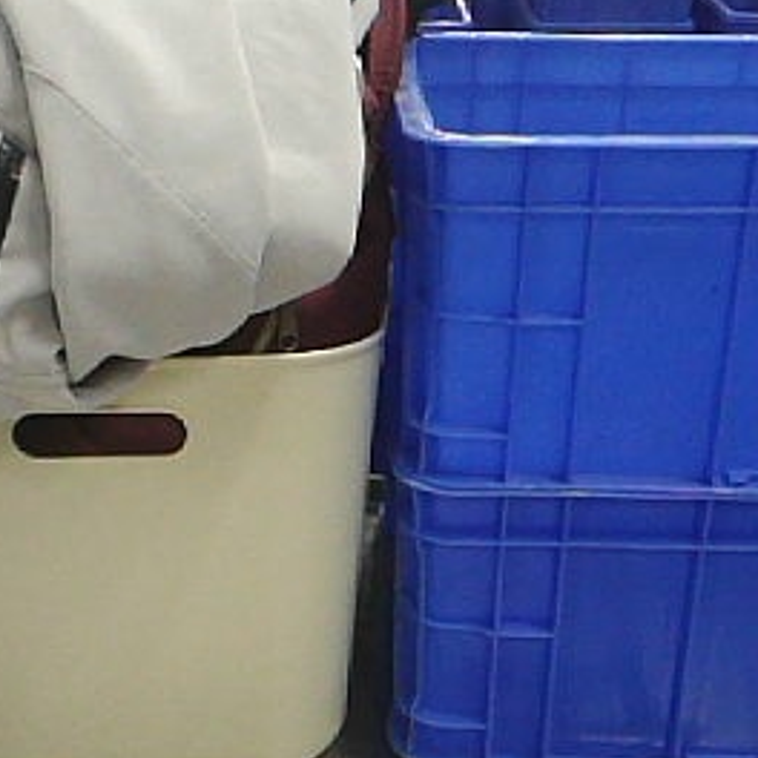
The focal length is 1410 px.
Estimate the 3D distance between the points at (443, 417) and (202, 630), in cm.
15.2
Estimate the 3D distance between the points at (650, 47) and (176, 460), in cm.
44.1
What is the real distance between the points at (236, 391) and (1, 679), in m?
0.186
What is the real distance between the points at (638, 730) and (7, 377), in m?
0.374
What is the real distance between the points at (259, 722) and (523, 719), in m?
0.133
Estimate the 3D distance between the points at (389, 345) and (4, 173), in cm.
21.6
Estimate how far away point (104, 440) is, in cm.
63.9
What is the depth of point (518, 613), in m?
0.682
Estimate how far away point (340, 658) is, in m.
0.703
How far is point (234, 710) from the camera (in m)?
0.695
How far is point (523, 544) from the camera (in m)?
0.664
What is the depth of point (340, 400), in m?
0.634
